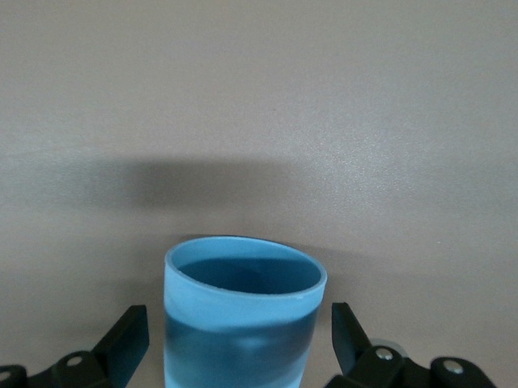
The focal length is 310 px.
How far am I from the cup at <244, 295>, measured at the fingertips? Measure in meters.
about 0.05m

